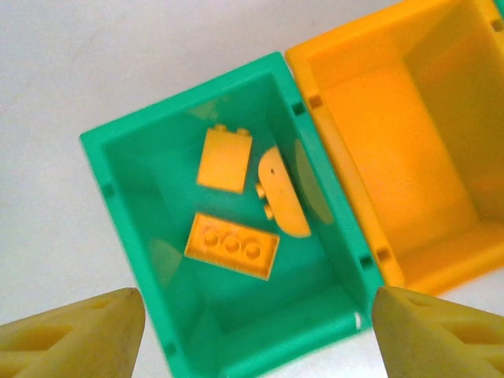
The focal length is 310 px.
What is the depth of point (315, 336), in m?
0.193
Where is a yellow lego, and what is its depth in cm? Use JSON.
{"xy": [231, 246], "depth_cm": 22.7}
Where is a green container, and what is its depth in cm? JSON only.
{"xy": [226, 323], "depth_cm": 23.4}
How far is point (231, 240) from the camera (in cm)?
22.8
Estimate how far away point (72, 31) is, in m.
0.247
